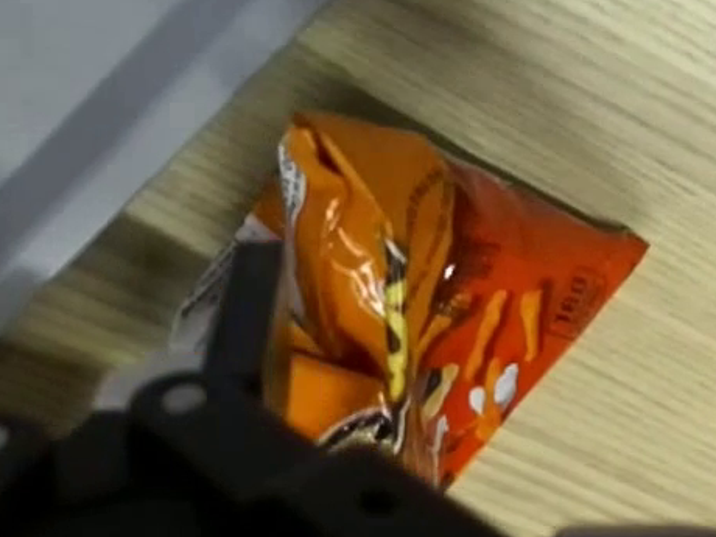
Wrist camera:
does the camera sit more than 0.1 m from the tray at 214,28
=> Yes
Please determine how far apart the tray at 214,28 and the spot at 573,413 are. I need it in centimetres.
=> 14.8
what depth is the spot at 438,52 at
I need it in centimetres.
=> 25.8
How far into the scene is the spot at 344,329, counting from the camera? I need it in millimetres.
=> 227
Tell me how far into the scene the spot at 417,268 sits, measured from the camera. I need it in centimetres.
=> 21.9
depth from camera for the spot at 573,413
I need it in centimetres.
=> 31.3
